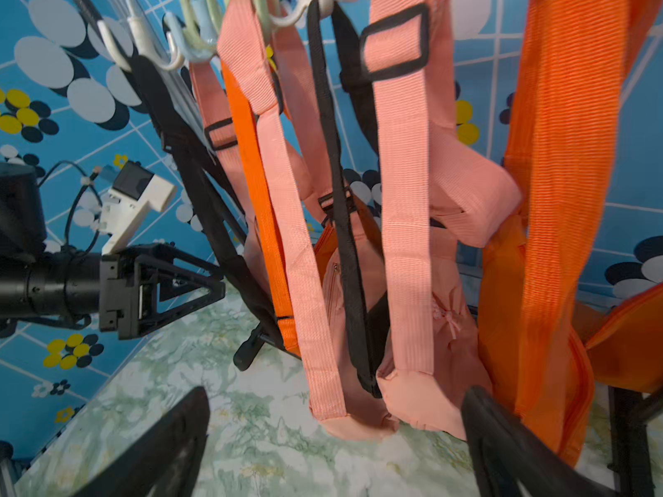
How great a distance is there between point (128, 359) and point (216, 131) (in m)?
0.644

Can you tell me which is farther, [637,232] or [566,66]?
[637,232]

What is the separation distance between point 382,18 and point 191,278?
26.2 cm

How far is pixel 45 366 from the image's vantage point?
0.592m

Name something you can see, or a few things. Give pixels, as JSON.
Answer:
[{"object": "orange bag", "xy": [535, 352]}]

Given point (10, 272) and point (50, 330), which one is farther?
point (50, 330)

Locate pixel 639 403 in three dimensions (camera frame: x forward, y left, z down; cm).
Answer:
(33.5, -36.5, 17.2)

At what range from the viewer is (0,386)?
1.782ft

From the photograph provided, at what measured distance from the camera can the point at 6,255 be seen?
0.233 m

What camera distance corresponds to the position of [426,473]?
1.205 ft

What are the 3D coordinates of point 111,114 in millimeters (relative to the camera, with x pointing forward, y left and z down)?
(602, 486, -275)

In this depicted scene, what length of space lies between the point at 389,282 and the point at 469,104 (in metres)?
0.319

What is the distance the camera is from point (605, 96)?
4.53 inches

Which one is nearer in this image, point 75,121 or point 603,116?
point 603,116

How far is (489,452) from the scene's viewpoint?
0.082m

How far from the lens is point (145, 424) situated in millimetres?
513

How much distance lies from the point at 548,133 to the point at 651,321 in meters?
0.292

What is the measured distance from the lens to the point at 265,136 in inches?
9.32
